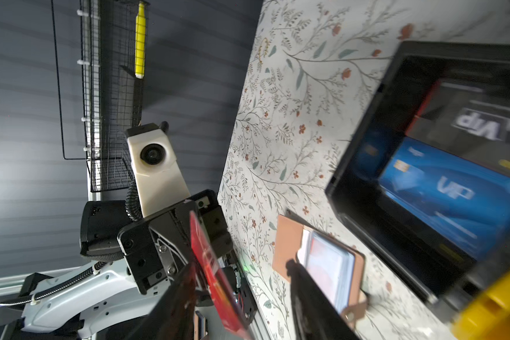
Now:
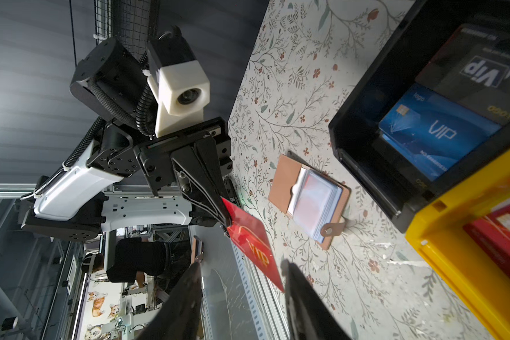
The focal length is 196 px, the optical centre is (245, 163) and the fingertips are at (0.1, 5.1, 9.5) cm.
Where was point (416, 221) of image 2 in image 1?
[463, 323]
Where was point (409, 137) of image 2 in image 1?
[417, 196]
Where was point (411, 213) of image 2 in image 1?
[453, 311]
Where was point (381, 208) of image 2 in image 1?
[408, 287]
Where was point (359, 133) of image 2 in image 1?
[359, 193]
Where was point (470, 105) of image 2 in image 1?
[477, 159]
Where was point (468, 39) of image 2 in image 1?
[450, 92]
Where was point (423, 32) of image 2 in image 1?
[404, 91]
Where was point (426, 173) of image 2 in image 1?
[449, 237]
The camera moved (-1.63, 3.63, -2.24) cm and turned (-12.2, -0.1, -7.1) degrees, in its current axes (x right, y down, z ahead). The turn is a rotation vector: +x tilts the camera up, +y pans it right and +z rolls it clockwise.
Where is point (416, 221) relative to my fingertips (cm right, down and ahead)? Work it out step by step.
Match in image 1: (463, 323)
Lens distortion: small
Corrected for the turn = (463, 323) rotated by (12.2, 0.1, 7.1) degrees = (417, 284)
Shift in y = 284 - 221 = 63 px
Pixels from centre = 284 - 163 = 121 px
Depth = (focal length * move down - pixels from centre * move ahead) / shift = (196 * 3.63 - 121 * (-2.24)) / 63 = (711.48 - (-271.04)) / 63 = 982.52 / 63 = 15.6 cm
Right of the camera ~ 13.7 cm
Down from the camera ~ 4.3 cm
Offset = (right, down, depth) - fingertips = (13.7, 4.3, 15.6) - (0.1, 5.1, 9.5) = (13.6, -0.8, 6.1) cm
Would closing now pinch that exact spot? no
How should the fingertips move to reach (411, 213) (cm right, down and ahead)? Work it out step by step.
Match in image 1: (453, 311)
Lens distortion: small
Corrected for the turn = (453, 311) rotated by (12.2, 0.1, 7.1) degrees = (411, 274)
Shift in y = 274 - 213 = 61 px
Pixels from centre = 274 - 163 = 111 px
Depth = (focal length * move down - pixels from centre * move ahead) / shift = (196 * 3.63 - 111 * (-2.24)) / 61 = (711.48 - (-248.64)) / 61 = 960.12 / 61 = 15.7 cm
Right of the camera ~ 13.4 cm
Down from the camera ~ 3.8 cm
Offset = (right, down, depth) - fingertips = (13.4, 3.8, 15.7) - (0.1, 5.1, 9.5) = (13.3, -1.3, 6.2) cm
Would closing now pinch that exact spot? no
